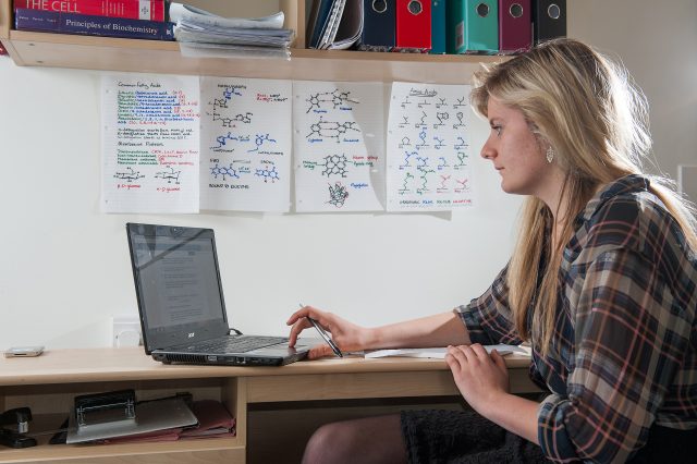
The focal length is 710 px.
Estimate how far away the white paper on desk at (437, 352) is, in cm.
148.0
